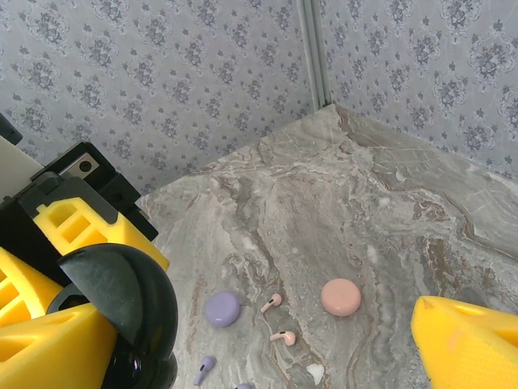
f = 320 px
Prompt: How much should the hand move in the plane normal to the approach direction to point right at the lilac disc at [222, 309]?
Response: Left 2.0 inches, down 9.8 inches.

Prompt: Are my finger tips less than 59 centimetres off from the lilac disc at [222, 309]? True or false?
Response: True.

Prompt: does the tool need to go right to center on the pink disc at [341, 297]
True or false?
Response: True.

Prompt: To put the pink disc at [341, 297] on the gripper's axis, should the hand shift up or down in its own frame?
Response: Down.

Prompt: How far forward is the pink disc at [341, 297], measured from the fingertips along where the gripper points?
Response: 9.1 inches.

